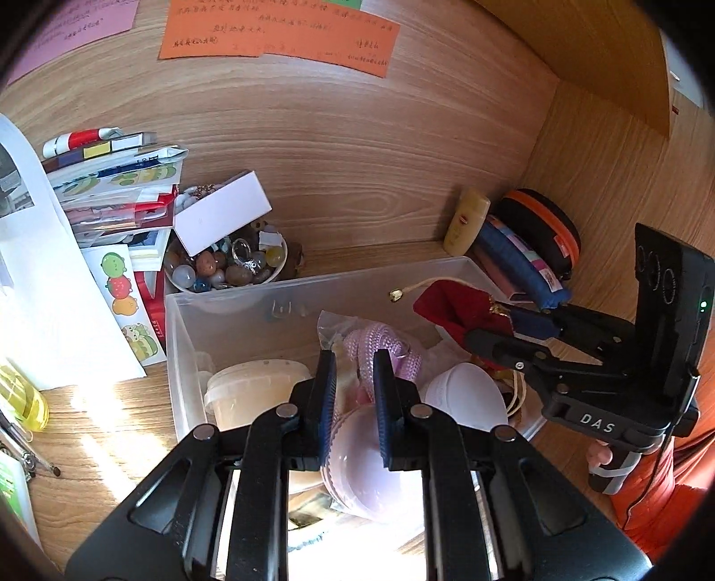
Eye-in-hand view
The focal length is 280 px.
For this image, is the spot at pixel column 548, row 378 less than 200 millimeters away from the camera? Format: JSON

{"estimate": true}

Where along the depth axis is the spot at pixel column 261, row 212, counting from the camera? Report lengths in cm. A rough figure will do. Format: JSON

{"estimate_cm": 19}

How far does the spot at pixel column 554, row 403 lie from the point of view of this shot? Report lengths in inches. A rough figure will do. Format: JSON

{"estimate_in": 4}

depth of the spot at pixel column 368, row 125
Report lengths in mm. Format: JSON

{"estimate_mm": 245}

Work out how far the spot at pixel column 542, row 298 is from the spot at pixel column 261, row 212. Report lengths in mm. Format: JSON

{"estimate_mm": 331}

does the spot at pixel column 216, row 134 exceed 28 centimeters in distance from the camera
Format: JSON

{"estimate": false}

